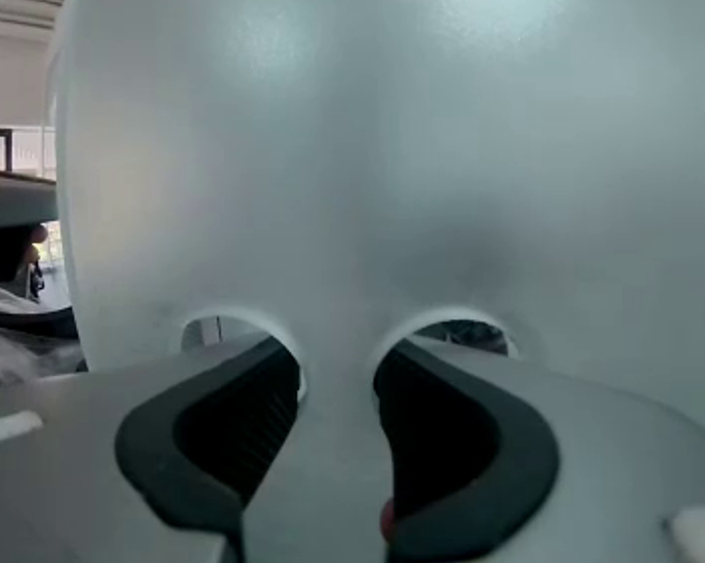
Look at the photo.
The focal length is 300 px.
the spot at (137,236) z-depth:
100mm
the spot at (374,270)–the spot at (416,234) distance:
18mm
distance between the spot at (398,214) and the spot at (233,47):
78mm
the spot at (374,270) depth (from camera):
101mm
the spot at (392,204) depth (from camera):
92mm
